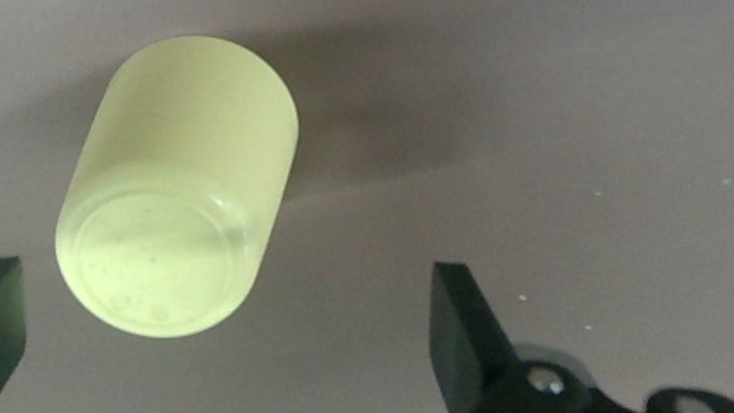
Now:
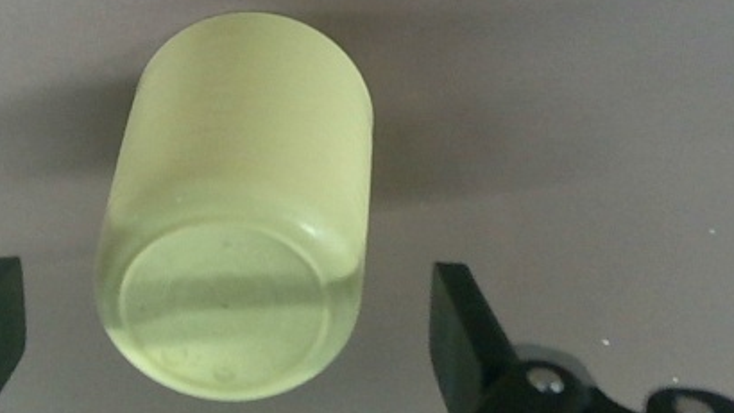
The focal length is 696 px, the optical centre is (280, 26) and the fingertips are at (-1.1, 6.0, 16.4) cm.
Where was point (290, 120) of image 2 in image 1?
[206, 119]
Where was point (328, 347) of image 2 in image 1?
[237, 289]
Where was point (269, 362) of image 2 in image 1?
[193, 302]
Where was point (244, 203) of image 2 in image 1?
[159, 179]
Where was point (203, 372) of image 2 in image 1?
[144, 314]
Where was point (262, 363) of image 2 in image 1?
[188, 304]
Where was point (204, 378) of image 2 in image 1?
[146, 319]
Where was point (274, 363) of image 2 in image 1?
[197, 304]
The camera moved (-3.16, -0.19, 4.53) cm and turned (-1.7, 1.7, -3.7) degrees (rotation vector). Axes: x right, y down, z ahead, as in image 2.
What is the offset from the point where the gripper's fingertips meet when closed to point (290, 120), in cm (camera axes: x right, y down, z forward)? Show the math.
Match in image 1: (206, 119)
Lens distortion: small
Corrected for the turn = (206, 119) rotated by (1.7, -1.7, 3.7) degrees = (180, 93)
Parallax in x = 180 - 290 = -110 px
Pixels from centre = 180 - 280 = -100 px
Depth = (focal length * move right - pixels from centre * move ahead) / parallax = (696 * (-3.16) - (-100) * 4.53) / (-110) = (-2199.36 - (-453)) / (-110) = -1746.36 / (-110) = 15.9 cm
Right of the camera = (x - centre x) * depth / focal length = (290 - 280) * 15.9 / 696 = 0.2 cm
Down from the camera = (y - centre y) * depth / focal length = (120 - 26) * 15.9 / 696 = 2.1 cm
From the fingertips = (right, down, depth) - fingertips = (0.2, 2.1, 15.9) - (-1.1, 6.0, 16.4) = (1.3, -3.9, -0.5) cm
Would the fingertips close on that exact spot? no
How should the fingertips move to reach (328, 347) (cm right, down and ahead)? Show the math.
Match in image 1: (237, 289)
Lens distortion: small
Corrected for the turn = (237, 289) rotated by (1.7, -1.7, 3.7) degrees = (201, 262)
Parallax in x = 201 - 328 = -127 px
Pixels from centre = 201 - 280 = -79 px
Depth = (focal length * move right - pixels from centre * move ahead) / parallax = (696 * (-3.16) - (-79) * 4.53) / (-127) = (-2199.36 - (-357.87)) / (-127) = -1841.49 / (-127) = 14.5 cm
Right of the camera = (x - centre x) * depth / focal length = (328 - 280) * 14.5 / 696 = 1.0 cm
Down from the camera = (y - centre y) * depth / focal length = (347 - 26) * 14.5 / 696 = 6.7 cm
From the fingertips = (right, down, depth) - fingertips = (1.0, 6.7, 14.5) - (-1.1, 6.0, 16.4) = (2.1, 0.7, -1.9) cm
Would the fingertips close on that exact spot? maybe
